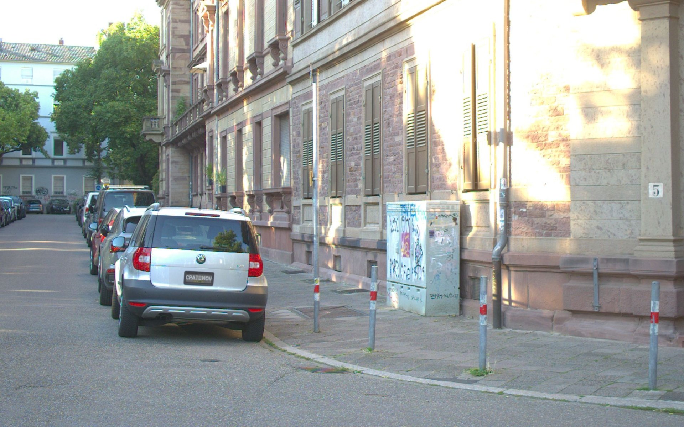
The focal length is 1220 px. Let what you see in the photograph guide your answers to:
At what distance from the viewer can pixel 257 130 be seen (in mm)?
35968

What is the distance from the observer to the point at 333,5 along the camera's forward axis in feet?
85.1

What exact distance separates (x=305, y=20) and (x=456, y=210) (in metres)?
13.2

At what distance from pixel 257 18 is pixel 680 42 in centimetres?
2401

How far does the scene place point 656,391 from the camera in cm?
1085

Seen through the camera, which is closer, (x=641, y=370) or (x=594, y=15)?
(x=641, y=370)

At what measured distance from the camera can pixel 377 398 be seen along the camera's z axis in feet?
34.7

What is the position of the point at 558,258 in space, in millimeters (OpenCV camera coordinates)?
(2680, 601, 14971)

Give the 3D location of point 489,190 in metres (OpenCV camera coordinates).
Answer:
(2.05, -0.25, 16.69)

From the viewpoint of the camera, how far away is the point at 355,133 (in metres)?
24.2

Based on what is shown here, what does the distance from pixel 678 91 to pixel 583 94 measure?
1322 mm

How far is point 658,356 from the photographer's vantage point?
13.2 meters

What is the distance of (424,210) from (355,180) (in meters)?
6.87

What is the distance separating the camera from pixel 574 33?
14872 mm

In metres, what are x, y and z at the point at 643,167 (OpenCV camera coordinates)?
(3.50, -0.47, 14.05)

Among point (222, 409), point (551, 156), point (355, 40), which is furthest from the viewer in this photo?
point (355, 40)

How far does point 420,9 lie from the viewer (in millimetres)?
19237

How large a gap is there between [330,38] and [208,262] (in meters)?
12.9

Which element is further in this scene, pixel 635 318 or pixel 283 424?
pixel 635 318

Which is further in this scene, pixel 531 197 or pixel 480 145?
pixel 480 145

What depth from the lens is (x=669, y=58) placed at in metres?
13.7

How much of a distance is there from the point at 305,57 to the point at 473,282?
515 inches

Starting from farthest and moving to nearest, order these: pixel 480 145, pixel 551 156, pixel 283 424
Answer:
pixel 480 145 → pixel 551 156 → pixel 283 424
